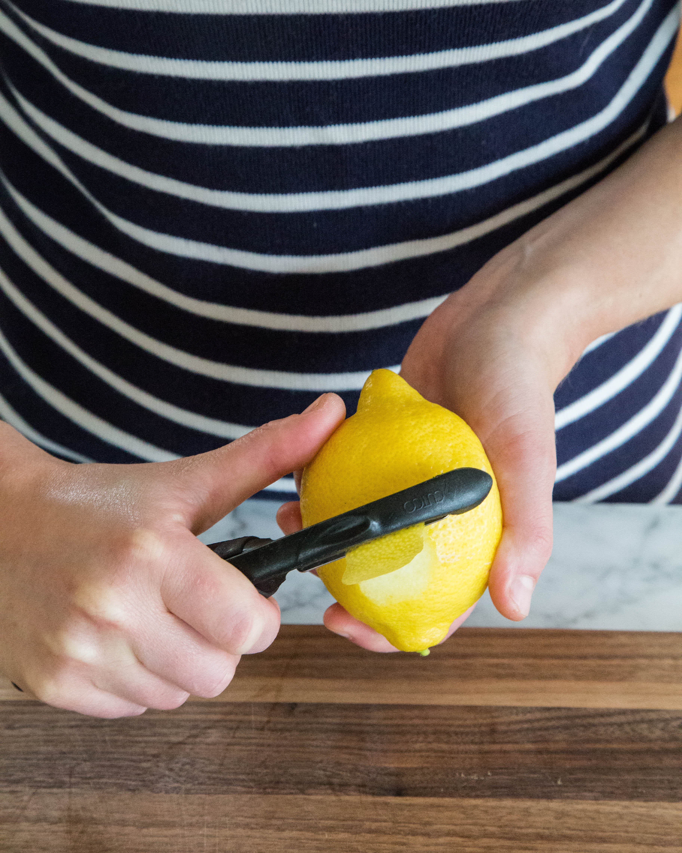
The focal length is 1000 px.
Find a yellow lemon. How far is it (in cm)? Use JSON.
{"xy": [413, 554], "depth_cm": 31.0}
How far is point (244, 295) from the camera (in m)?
0.442
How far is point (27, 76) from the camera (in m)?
0.425
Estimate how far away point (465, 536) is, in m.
0.321
